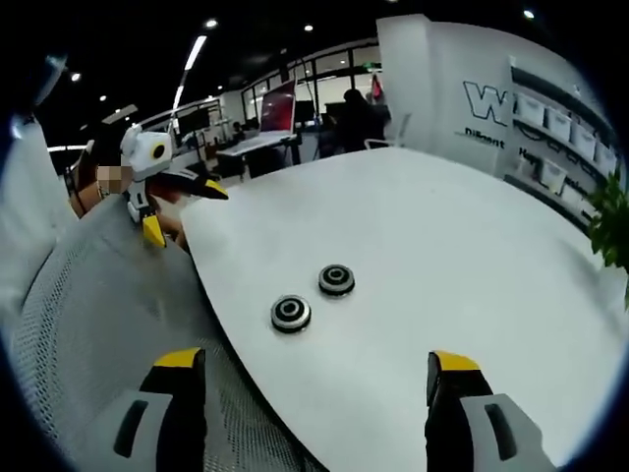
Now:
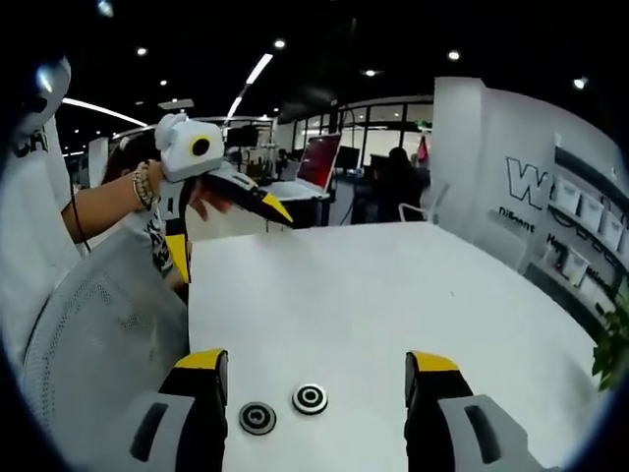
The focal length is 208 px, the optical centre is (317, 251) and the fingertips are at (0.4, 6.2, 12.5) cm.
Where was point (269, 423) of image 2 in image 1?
[303, 315]
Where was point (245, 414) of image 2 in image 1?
[277, 309]
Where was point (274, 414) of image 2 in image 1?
[307, 302]
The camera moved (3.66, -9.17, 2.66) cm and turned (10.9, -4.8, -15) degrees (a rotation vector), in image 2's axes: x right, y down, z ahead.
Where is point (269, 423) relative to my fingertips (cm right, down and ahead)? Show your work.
Same point in image 1: (303, 315)
Lens distortion: too large to triangulate
Depth: about 16.7 cm
Right of the camera: about -5.3 cm
Down from the camera: about 19.1 cm
Offset = (right, down, depth) - fingertips = (-5.3, 19.1, 16.7) - (0.4, 6.2, 12.5) = (-5.7, 12.9, 4.2) cm
Between the fingers? no
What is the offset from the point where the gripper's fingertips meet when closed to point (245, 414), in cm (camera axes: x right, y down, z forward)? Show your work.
Same point in image 1: (277, 309)
Lens distortion: too large to triangulate
Depth: about 17.3 cm
Right of the camera: about -8.2 cm
Down from the camera: about 18.6 cm
Offset = (right, down, depth) - fingertips = (-8.2, 18.6, 17.3) - (0.4, 6.2, 12.5) = (-8.6, 12.4, 4.8) cm
Between the fingers? no
